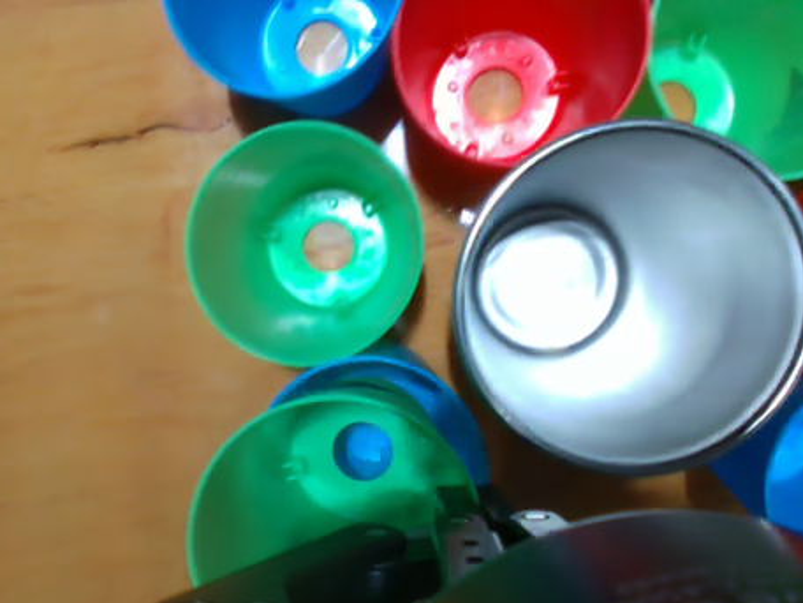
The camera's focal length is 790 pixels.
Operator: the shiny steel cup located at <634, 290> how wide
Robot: roughly 0.092 m
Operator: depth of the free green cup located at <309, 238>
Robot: roughly 0.343 m
